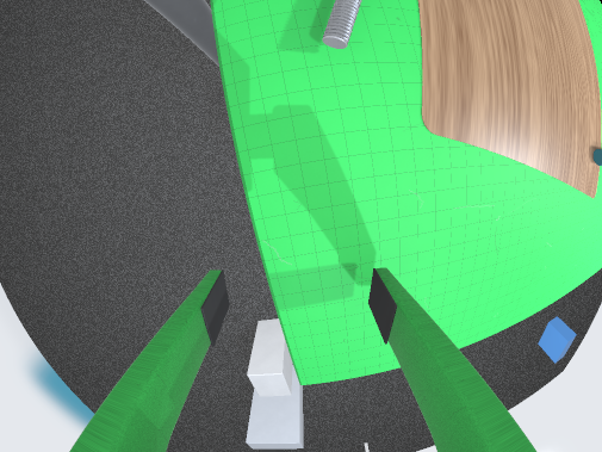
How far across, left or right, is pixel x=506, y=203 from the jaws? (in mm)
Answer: 139mm to the right, more or less.
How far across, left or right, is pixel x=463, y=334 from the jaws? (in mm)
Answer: 138mm to the right, more or less.
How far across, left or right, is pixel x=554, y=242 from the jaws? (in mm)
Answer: 232mm to the right, more or less.
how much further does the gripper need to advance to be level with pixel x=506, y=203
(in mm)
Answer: That'd be 10mm.
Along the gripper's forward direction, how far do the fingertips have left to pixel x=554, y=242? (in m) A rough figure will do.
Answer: Approx. 0.01m.
